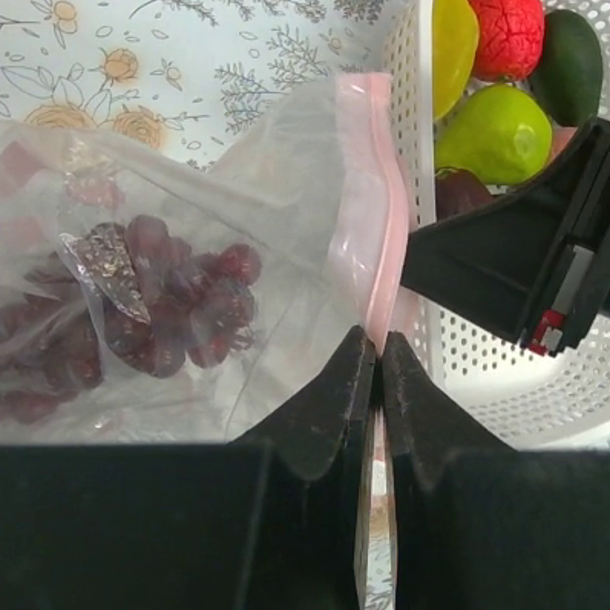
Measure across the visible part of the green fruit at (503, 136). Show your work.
Actual size ≈ 7.3 cm
Edge pixels: (453, 119), (547, 152)
Size in pixels = √((547 − 453)² + (152 − 119)²) = 100 px
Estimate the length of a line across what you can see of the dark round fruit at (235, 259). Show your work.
Actual size ≈ 2.2 cm
Edge pixels: (222, 253), (259, 271)
Size in pixels = √((259 − 222)² + (271 − 253)²) = 41 px
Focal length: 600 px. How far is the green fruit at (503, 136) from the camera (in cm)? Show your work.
Distance from the camera = focal length × actual size ÷ size in pixels = 600 × 7.3 ÷ 100 = 43.8 cm
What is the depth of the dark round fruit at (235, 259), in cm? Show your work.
Distance from the camera = focal length × actual size ÷ size in pixels = 600 × 2.2 ÷ 41 = 32.2 cm
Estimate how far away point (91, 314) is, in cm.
29.4
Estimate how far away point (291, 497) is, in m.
0.039
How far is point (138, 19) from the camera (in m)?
0.348
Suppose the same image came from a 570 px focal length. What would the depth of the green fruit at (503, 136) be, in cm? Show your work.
Distance from the camera = focal length × actual size ÷ size in pixels = 570 × 7.3 ÷ 100 = 41.6 cm
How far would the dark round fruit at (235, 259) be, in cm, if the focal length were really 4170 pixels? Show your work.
Distance from the camera = focal length × actual size ÷ size in pixels = 4170 × 2.2 ÷ 41 = 223.8 cm
